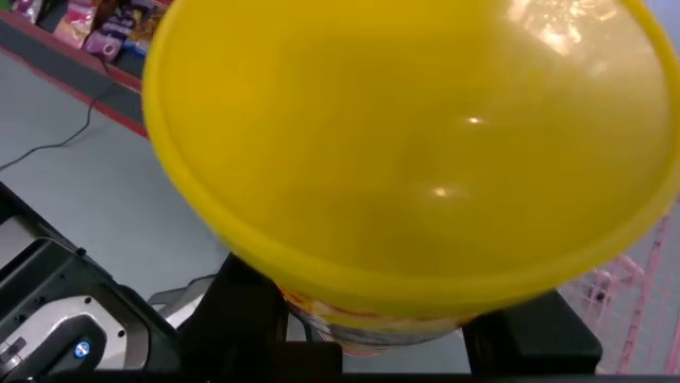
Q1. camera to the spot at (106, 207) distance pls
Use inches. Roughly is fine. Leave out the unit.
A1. 52

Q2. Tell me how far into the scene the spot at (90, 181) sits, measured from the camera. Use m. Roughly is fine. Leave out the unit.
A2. 1.36

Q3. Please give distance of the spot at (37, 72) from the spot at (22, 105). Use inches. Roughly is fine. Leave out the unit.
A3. 6

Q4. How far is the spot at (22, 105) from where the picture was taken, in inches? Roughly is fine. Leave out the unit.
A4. 59

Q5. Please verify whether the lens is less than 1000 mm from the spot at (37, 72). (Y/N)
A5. N

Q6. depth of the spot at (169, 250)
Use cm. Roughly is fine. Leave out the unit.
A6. 123

